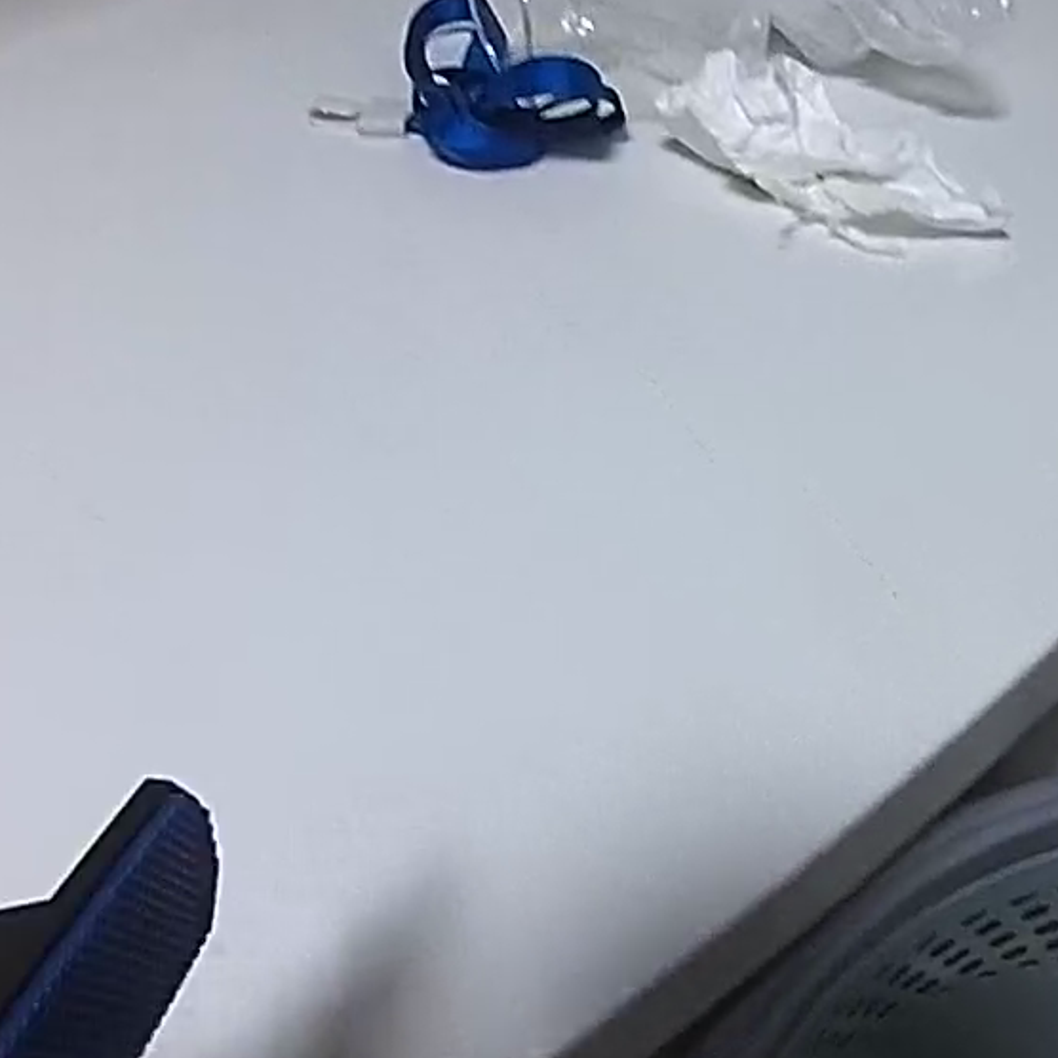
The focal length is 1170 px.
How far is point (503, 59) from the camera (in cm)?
35.5
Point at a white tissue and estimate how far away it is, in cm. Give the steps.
Position in the image: (762, 122)
Edges: (693, 78), (974, 235)
Size in pixels = sqrt((974 - 693)**2 + (235 - 78)**2) = 322 px
Real size ~ 9.6 cm
Distance = focal length * real size / size in pixels = 1170 * 9.6 / 322 = 34.9 cm
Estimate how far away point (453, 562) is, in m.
0.228
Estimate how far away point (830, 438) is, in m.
0.263
